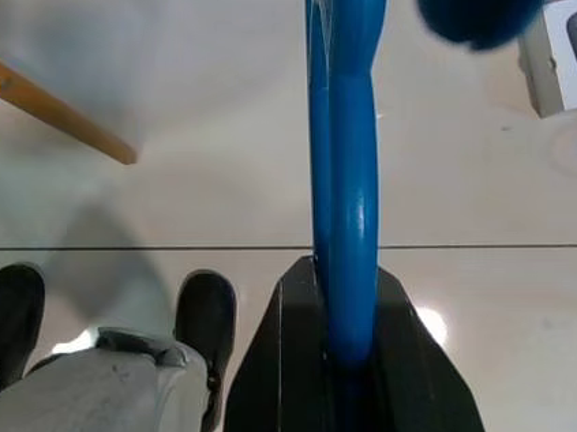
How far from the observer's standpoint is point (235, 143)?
632mm

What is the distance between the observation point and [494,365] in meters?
0.642

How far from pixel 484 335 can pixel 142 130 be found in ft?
1.535

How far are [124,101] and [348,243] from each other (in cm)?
61.7

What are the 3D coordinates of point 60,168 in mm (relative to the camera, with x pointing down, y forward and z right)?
(-57, 641, -271)

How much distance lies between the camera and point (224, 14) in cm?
62.1

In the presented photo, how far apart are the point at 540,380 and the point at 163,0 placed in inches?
24.67

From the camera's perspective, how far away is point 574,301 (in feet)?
2.097

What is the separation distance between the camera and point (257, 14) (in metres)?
0.623

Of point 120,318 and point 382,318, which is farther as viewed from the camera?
point 120,318

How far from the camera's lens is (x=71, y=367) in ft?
0.880

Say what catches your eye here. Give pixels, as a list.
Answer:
- blue hanger (343, 139)

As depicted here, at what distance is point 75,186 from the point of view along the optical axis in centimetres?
64.2

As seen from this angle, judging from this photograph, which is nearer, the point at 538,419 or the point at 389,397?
the point at 389,397

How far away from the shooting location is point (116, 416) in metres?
0.239

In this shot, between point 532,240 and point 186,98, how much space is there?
0.436 meters

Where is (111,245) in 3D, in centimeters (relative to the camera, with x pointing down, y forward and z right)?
(3.5, 64.4, -21.0)

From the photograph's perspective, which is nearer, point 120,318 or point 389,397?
point 389,397
